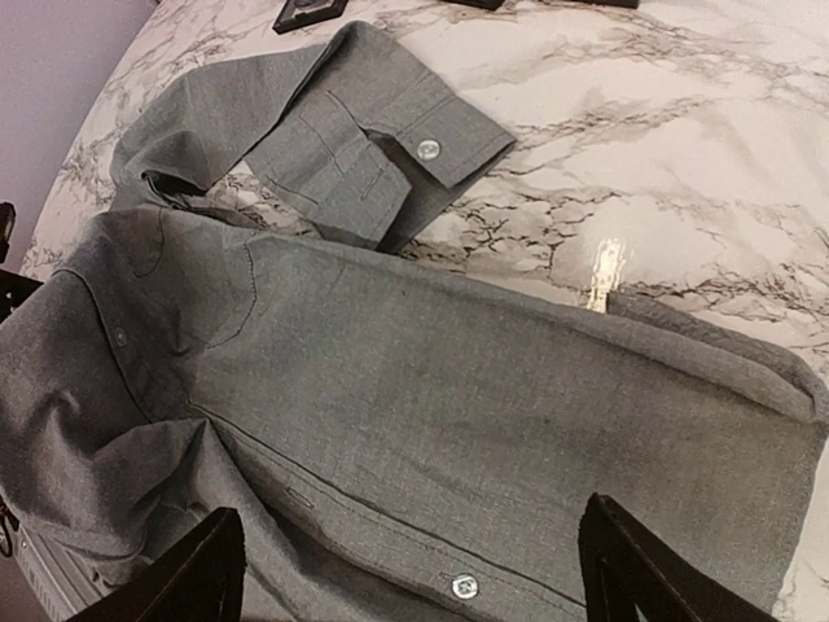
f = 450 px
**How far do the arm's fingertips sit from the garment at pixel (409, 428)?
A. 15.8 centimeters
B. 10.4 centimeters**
B

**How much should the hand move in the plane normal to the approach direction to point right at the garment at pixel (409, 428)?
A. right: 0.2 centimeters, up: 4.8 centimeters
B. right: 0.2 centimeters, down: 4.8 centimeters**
B

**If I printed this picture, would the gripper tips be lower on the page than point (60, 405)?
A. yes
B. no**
A

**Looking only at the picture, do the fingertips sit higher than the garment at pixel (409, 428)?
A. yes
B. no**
B

